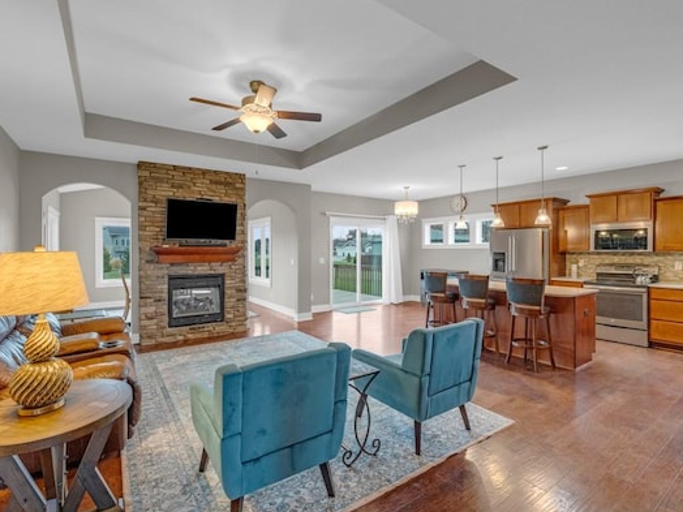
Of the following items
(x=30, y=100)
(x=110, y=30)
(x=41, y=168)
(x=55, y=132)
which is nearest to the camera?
(x=110, y=30)

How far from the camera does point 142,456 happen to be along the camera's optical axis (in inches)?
88.7

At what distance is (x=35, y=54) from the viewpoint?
2203mm

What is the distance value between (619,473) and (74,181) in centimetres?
621

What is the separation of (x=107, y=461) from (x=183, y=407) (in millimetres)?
802

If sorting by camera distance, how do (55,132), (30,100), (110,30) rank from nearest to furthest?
(110,30) → (30,100) → (55,132)

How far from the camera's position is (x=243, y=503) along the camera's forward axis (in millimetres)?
1707

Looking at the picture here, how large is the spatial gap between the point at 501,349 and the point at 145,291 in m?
5.03

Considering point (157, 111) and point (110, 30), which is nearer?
point (110, 30)

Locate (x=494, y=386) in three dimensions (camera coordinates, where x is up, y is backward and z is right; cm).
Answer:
(-131, -367, 152)

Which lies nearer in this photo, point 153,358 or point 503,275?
point 153,358

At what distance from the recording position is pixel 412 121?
3619mm

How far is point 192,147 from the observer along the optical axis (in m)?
4.49

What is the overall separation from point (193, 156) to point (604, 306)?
6.39m

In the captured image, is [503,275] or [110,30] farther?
[503,275]

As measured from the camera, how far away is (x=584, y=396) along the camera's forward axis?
348cm

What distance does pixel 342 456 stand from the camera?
233cm

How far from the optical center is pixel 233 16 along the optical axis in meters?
2.30

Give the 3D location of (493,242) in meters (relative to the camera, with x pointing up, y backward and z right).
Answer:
(0.26, -7.02, 2.89)

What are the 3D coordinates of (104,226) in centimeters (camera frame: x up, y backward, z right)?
(68, -749, -537)

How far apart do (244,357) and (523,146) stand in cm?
442

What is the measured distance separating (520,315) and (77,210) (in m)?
8.49

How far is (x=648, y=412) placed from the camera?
320cm
